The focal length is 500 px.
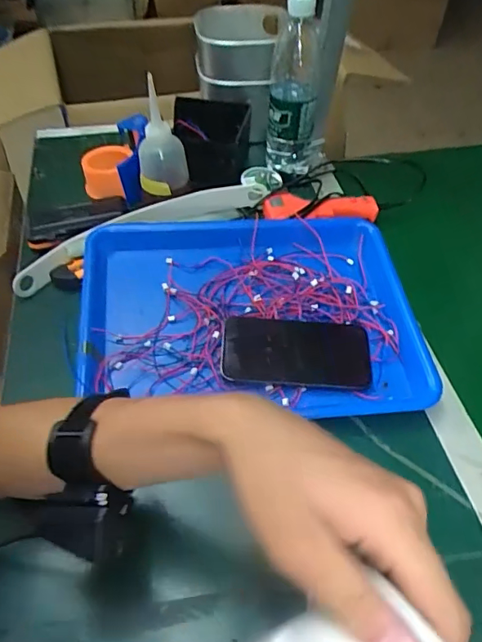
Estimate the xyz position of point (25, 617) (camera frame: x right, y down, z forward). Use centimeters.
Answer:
(-15.6, 21.5, 36.3)

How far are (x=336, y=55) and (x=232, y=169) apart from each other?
0.649 feet

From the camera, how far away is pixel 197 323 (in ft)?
1.70

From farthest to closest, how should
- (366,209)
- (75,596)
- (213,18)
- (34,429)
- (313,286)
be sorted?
1. (213,18)
2. (366,209)
3. (313,286)
4. (75,596)
5. (34,429)

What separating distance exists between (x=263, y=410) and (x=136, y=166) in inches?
18.53

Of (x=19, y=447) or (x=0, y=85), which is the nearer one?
(x=19, y=447)

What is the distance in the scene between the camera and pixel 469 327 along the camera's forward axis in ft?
3.06

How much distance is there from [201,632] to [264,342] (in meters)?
0.25

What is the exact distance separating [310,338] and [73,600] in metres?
0.30

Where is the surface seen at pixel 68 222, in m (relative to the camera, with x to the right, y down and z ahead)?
(-0.210, -0.120, 0.611)

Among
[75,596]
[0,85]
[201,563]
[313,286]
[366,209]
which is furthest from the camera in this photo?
[0,85]

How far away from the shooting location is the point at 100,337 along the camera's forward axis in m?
0.48

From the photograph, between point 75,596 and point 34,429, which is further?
point 75,596

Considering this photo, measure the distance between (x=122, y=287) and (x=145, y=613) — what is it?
0.30m

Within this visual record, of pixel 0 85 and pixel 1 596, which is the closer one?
pixel 1 596

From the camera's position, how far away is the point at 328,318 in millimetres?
531

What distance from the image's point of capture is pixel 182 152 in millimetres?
626

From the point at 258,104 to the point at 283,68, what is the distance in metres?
0.06

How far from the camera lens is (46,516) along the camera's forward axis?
16.35 inches

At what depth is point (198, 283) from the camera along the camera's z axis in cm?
54.5

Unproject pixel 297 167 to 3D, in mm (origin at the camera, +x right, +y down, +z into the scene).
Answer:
(81, -220, 720)

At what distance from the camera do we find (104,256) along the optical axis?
0.54 m

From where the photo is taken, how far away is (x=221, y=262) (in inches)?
22.11
